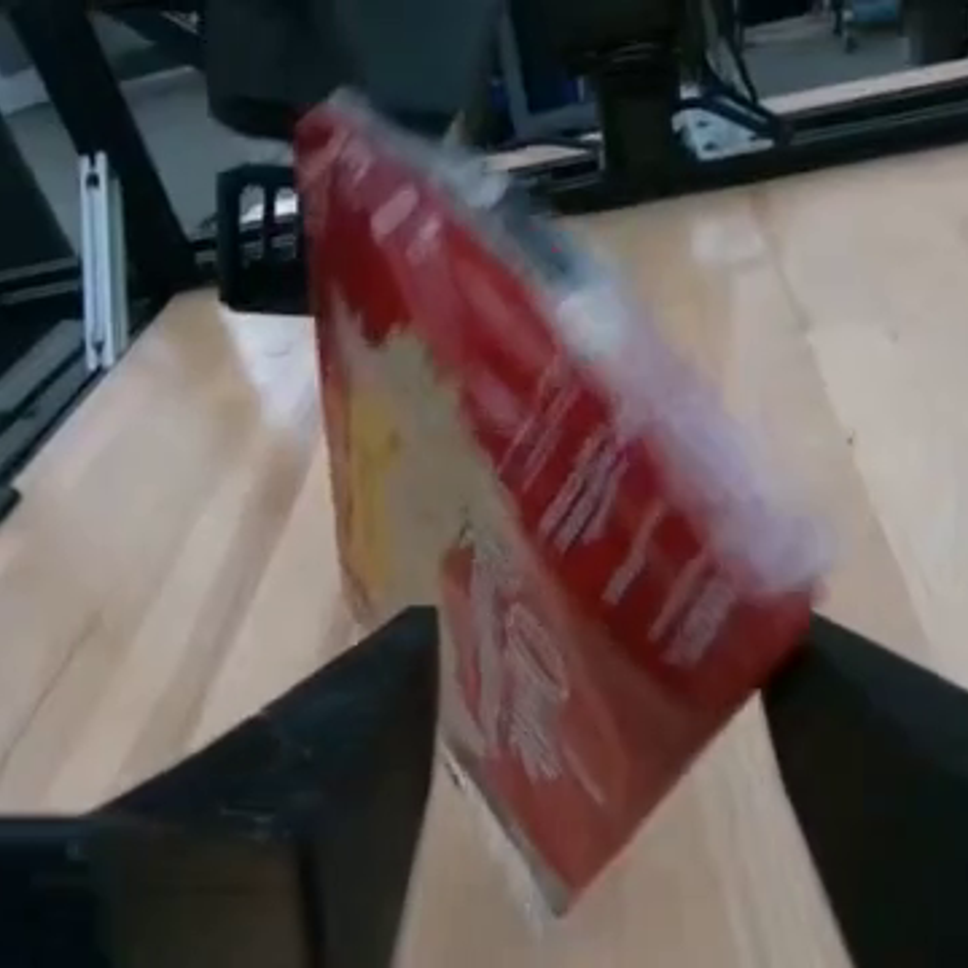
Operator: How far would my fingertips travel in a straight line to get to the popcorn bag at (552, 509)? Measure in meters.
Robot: 0.018 m
